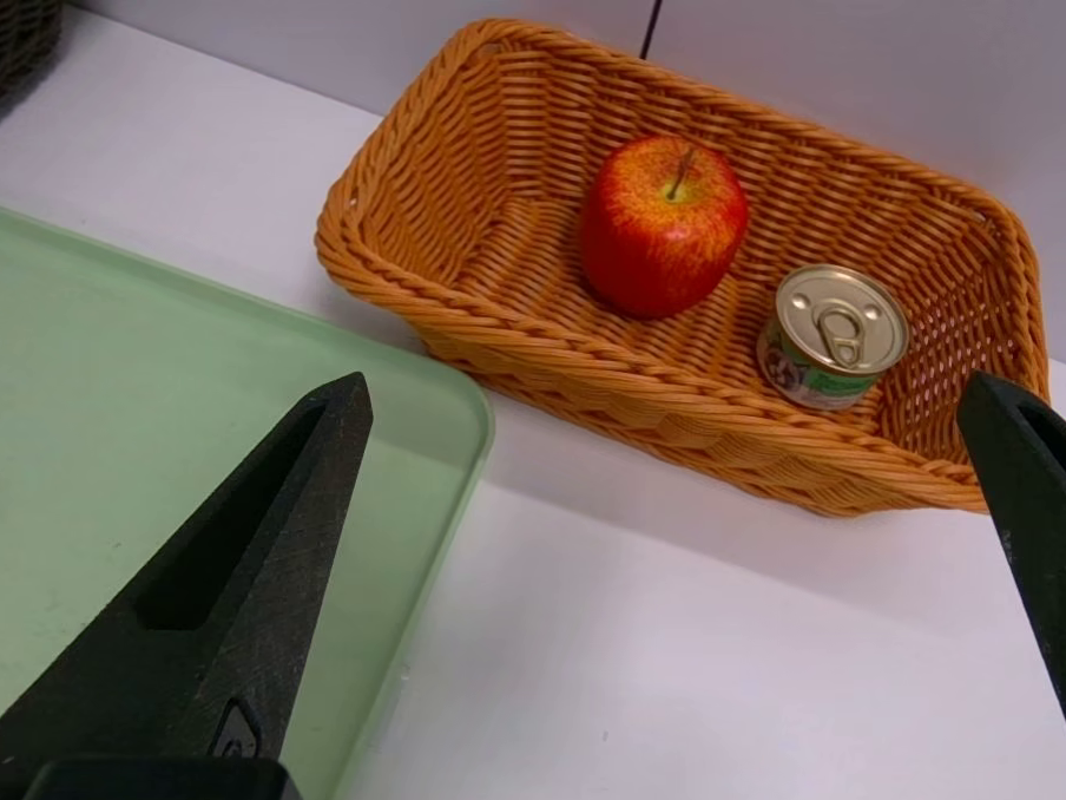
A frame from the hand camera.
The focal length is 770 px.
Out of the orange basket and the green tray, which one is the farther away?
the orange basket

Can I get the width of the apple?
~7.1 cm

